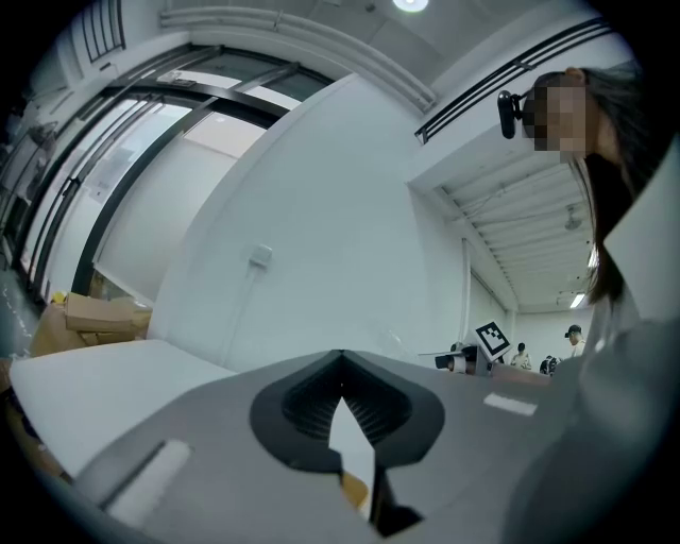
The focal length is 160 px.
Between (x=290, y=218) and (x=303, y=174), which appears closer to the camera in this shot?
(x=290, y=218)

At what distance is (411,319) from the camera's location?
3.455 feet

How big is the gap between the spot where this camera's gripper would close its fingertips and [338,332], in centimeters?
74.6

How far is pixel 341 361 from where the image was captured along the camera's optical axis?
0.315 ft

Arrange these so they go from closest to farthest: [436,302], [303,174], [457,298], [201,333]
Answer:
1. [201,333]
2. [303,174]
3. [436,302]
4. [457,298]

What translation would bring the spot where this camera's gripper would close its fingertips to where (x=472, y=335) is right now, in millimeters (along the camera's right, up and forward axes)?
(213, -53, 99)

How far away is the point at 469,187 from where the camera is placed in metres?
1.359

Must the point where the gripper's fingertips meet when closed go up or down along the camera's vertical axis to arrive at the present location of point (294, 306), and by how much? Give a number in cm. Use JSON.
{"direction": "down", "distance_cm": 11.6}

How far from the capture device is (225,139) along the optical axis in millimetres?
1045

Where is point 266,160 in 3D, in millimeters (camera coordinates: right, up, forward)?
(-431, 656, 795)

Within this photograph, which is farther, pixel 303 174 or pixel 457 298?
pixel 457 298

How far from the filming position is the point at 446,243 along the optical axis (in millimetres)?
1488

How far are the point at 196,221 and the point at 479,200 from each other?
249.9 cm

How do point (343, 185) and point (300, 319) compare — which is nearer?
point (300, 319)

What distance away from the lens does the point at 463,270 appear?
1.596 m

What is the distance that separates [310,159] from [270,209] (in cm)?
48.2

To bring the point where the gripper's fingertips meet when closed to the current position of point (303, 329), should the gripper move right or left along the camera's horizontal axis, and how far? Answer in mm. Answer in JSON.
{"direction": "left", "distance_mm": 177}

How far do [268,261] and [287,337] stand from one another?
36.3cm

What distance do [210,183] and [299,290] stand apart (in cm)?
110.2

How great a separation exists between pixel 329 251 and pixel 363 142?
3.743 ft

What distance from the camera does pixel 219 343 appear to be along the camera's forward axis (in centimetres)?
56.2

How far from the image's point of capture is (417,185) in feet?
4.430

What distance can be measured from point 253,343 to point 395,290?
0.880m

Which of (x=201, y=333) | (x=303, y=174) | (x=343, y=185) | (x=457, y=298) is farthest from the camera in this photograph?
(x=457, y=298)

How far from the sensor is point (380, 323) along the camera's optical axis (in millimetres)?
931

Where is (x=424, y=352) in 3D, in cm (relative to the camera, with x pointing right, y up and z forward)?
(65.2, -61.8, 105.9)

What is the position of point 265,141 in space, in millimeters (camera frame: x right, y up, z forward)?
(-462, 814, 793)
